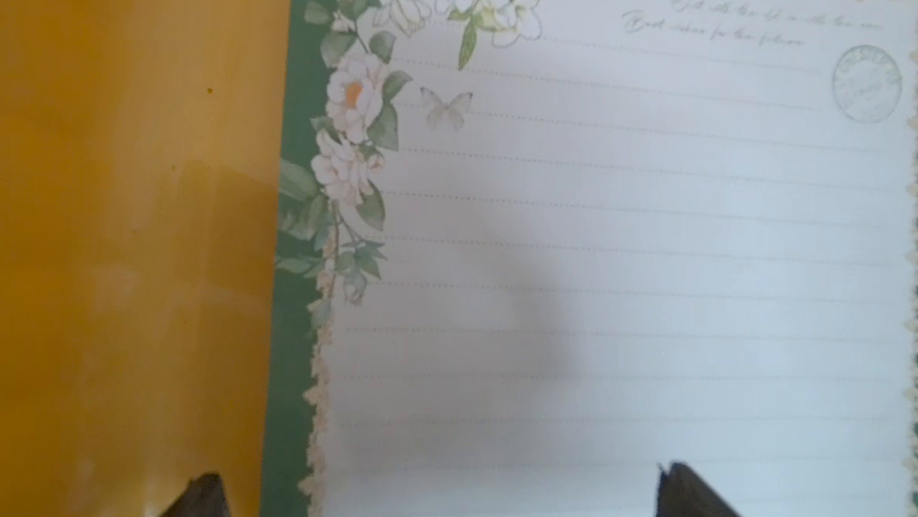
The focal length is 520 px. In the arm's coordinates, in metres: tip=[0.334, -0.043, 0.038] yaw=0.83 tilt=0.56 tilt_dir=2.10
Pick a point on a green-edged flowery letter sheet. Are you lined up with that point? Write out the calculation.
Green-edged flowery letter sheet: at (600, 242)
Spot straight below the gripper: (429, 449)
Gap right in the image ≈ 0.038 m
Gap up in the image ≈ 0.041 m
Image right, in the arm's axes = (cos(yaw), sin(yaw)) = (cos(0.83), sin(0.83)) = (0.675, 0.738)
Image up, in the arm's axes = (-sin(yaw), cos(yaw)) = (-0.738, 0.675)
Move = gap right × image right + gap up × image up = 0.038 × (0.675, 0.738) + 0.041 × (-0.738, 0.675) = (-0.005, 0.056) m
New position = tip + move = (0.334, -0.043) + (-0.005, 0.056) = (0.329, 0.013) m
Length of the move = √((-0.005)² + 0.056²) = 0.056 m
Lined up (within 0.02 m)? 0.056 ≥ 0.02, so no
